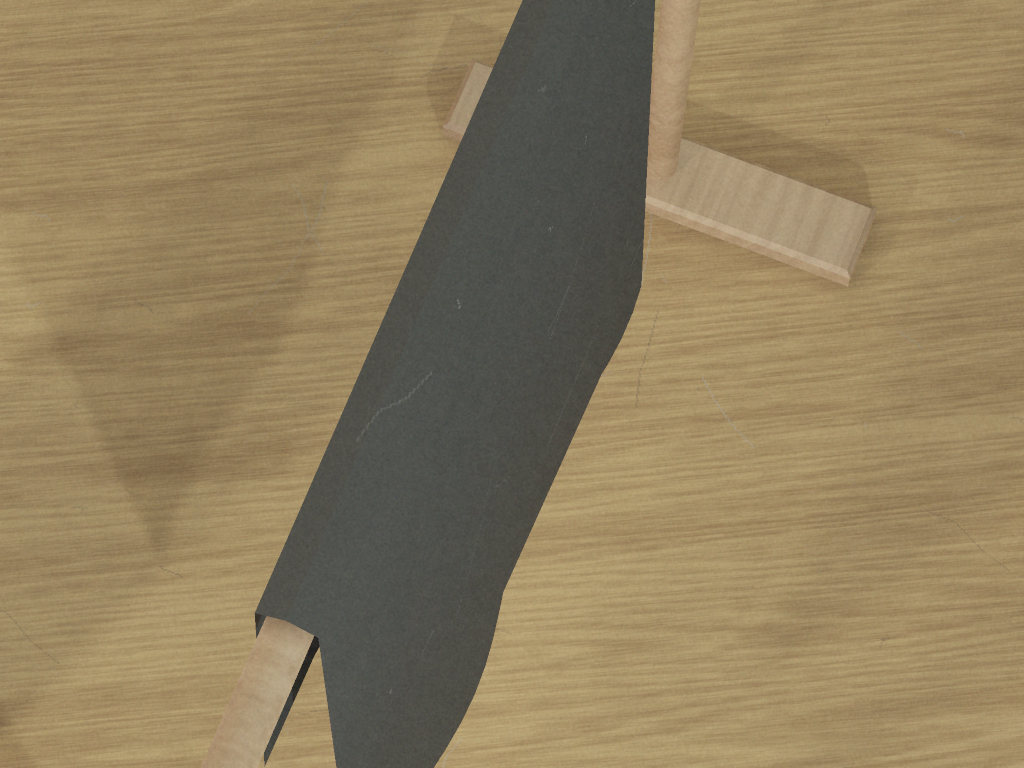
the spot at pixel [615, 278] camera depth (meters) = 1.3
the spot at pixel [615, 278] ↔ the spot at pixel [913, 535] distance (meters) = 0.2
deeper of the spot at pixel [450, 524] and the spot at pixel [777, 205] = spot at pixel [777, 205]
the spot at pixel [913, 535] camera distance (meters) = 1.4
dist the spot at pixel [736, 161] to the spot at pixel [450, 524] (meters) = 0.4
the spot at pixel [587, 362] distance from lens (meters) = 1.3
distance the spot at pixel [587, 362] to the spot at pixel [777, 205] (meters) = 0.2
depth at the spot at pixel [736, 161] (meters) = 1.5
